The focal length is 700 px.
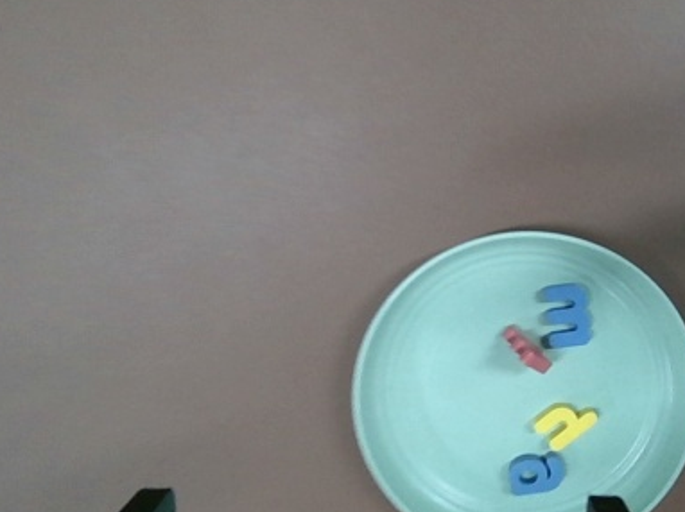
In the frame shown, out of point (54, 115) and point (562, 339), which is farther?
point (54, 115)

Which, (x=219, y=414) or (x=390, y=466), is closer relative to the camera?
(x=390, y=466)

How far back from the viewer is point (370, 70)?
0.403 meters

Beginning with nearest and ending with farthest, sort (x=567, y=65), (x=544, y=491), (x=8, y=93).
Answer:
(x=567, y=65) < (x=544, y=491) < (x=8, y=93)

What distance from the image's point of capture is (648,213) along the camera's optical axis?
38.8cm

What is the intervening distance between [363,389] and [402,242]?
3.54 inches

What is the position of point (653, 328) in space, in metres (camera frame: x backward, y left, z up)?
(-0.386, -0.181, -0.042)

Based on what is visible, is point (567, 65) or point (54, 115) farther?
point (54, 115)

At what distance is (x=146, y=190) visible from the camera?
1.427ft

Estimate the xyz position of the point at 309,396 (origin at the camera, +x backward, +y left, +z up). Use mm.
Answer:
(-438, 20, -88)

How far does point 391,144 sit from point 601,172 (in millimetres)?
123

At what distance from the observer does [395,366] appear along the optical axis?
0.419 meters

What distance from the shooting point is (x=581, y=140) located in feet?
1.276

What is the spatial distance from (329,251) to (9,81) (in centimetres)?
21.4

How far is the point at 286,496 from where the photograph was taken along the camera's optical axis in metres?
0.451

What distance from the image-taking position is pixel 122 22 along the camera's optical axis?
0.422 meters

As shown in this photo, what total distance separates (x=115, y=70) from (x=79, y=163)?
0.060 metres

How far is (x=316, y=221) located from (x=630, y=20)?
214 mm

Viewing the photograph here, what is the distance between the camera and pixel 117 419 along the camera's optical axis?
1.512 ft

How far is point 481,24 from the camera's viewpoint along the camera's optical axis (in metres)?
0.389

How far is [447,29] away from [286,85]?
98 mm

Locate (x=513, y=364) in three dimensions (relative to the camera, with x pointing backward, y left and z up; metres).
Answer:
(-0.411, -0.104, -0.066)

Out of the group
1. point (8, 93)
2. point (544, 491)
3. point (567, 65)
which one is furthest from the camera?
point (8, 93)
